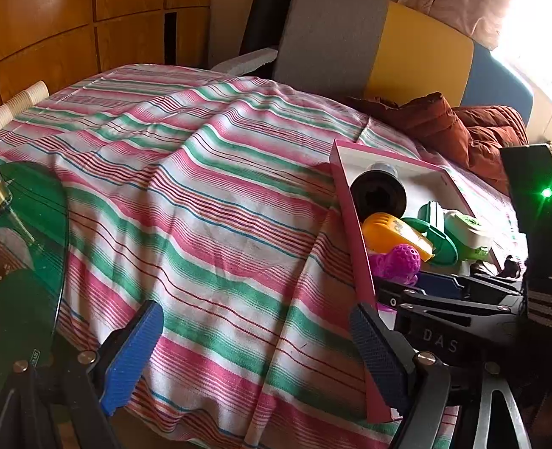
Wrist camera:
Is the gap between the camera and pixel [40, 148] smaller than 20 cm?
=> nope
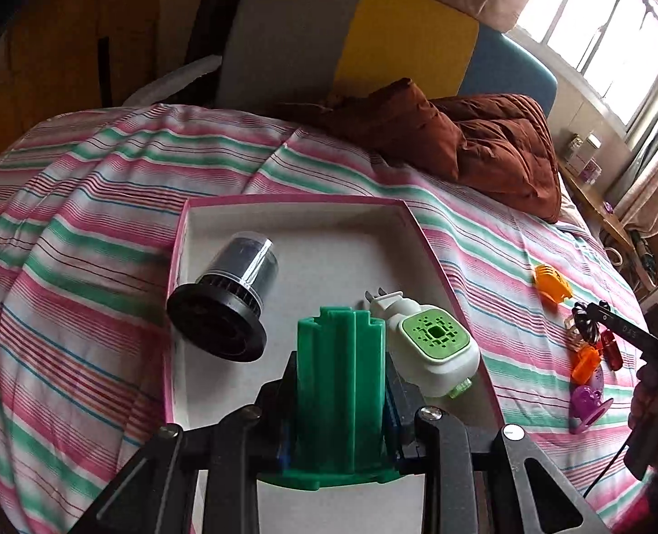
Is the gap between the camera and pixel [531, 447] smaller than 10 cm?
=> yep
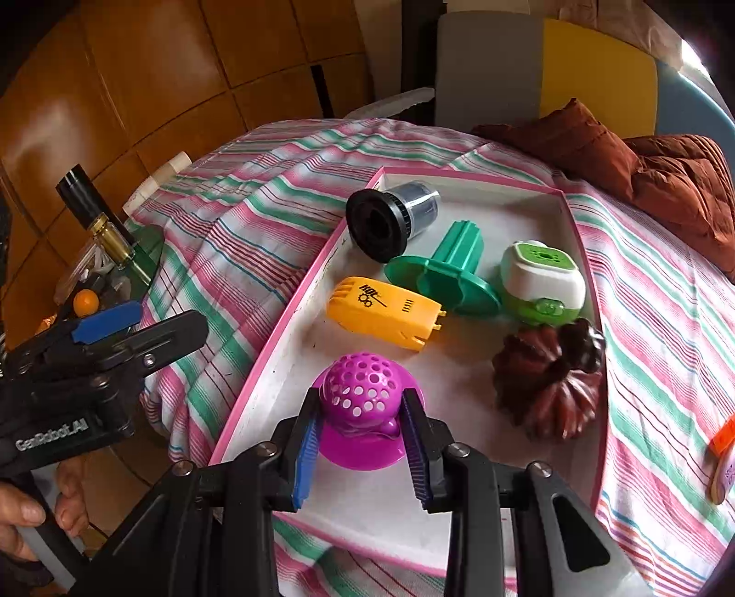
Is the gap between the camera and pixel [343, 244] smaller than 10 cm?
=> nope
